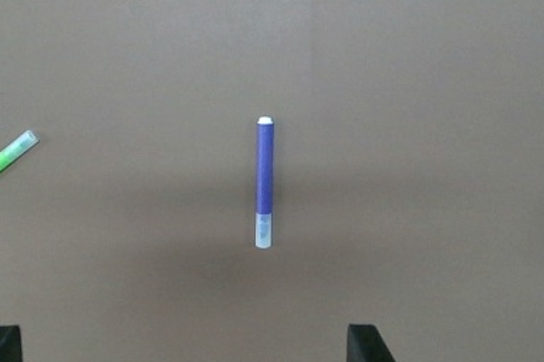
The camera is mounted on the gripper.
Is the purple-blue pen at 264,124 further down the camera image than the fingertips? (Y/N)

N

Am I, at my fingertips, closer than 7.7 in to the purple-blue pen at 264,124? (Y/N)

N

